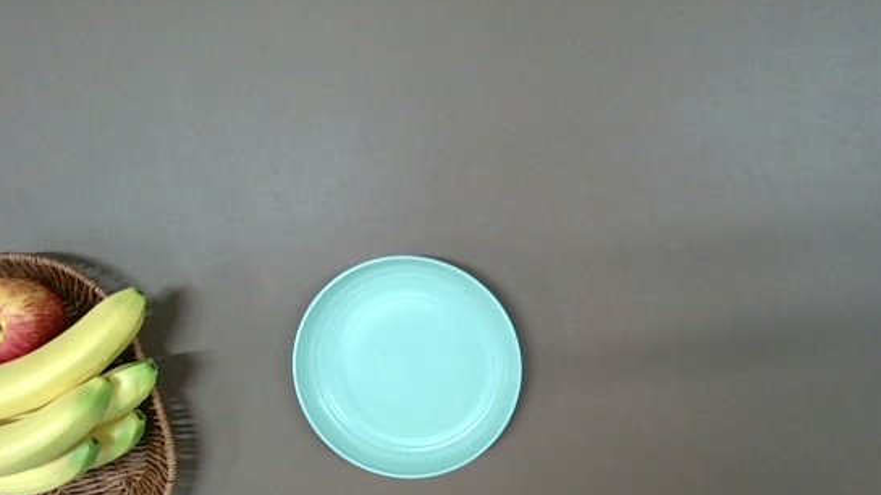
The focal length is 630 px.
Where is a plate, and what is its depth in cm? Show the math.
Location: (406, 346)
Edge pixels: (293, 367), (521, 367)
Size in the image = 521 - 293 = 228 px
Physical size ~ 19.9 cm
Depth = focal length * physical size / size in the image = 630 * 19.9 / 228 = 55.0 cm
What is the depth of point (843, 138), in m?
0.524
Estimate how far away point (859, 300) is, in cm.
55.0
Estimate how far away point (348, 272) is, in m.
0.525
